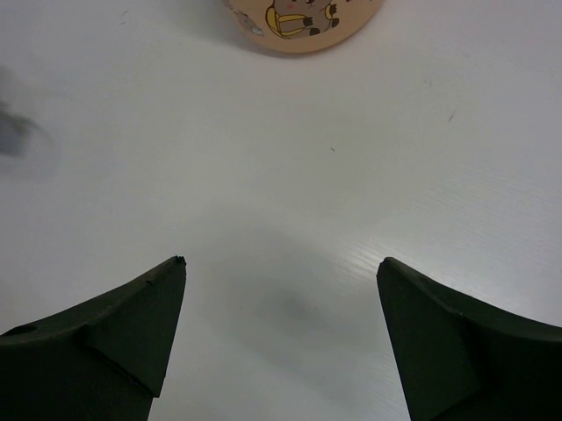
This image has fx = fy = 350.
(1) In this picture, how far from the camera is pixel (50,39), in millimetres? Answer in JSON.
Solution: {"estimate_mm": 523}
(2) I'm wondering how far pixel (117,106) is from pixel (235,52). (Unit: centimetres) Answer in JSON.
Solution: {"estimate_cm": 17.9}
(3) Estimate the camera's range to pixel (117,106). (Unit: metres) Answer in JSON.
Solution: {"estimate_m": 0.467}
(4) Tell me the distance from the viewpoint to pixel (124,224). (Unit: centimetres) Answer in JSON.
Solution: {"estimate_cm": 42.7}
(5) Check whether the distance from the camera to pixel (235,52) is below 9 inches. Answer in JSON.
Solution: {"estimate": false}
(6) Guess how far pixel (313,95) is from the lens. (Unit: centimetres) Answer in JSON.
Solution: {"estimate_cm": 40.1}
